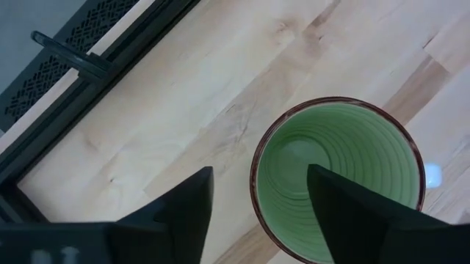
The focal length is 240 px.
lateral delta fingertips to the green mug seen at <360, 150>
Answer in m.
0.071 right
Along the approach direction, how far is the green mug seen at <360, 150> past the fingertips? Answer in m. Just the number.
0.048
